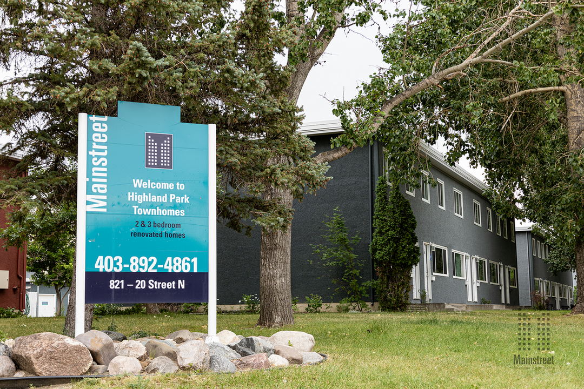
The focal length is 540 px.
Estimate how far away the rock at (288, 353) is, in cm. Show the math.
Opposite edges: (275, 344), (302, 363)
Real size ≈ 37.7 cm
Size in pixels = sqrt((302 - 275)^2 + (363 - 344)^2) = 33 px
Distance from the camera = focal length * real size / size in pixels = 540 * 37.7 / 33 = 616.9 cm
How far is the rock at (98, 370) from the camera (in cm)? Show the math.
Opposite edges: (87, 371), (107, 371)
Real size ≈ 19.3 cm
Size in pixels = 107 - 87 = 20 px
Distance from the camera = focal length * real size / size in pixels = 540 * 19.3 / 20 = 521.1 cm
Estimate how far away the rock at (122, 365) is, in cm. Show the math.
Opposite edges: (107, 368), (142, 367)
Real size ≈ 33.8 cm
Size in pixels = sqrt((142 - 107)^2 + (368 - 367)^2) = 35 px
Distance from the camera = focal length * real size / size in pixels = 540 * 33.8 / 35 = 521.5 cm
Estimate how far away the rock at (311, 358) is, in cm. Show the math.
Opposite edges: (302, 359), (324, 357)
Real size ≈ 25.9 cm
Size in pixels = sqrt((324 - 302)^2 + (359 - 357)^2) = 22 px
Distance from the camera = focal length * real size / size in pixels = 540 * 25.9 / 22 = 635.7 cm
